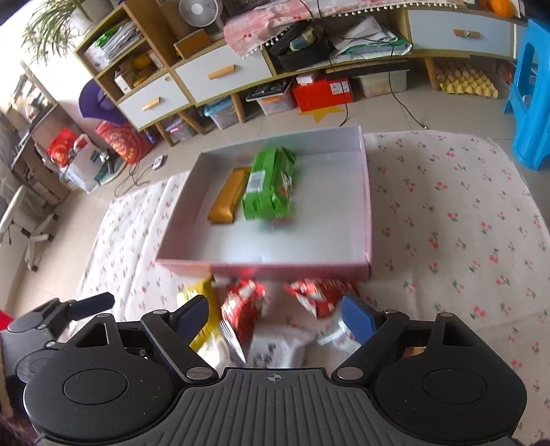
What distance is there between the box at pixel column 325, row 240 and the green packet at pixel column 270, row 180? Reply in plain English.
Answer: In the real scene, the box at pixel column 325, row 240 and the green packet at pixel column 270, row 180 are separated by 0.094 m, point to point.
Across, is the green packet at pixel column 270, row 180 bigger than 0.11 m? Return a boolean.
Answer: false
Depth reading at the green packet at pixel column 270, row 180? Reply in plain English.
Answer: The estimated depth of the green packet at pixel column 270, row 180 from the camera is 0.292 m.
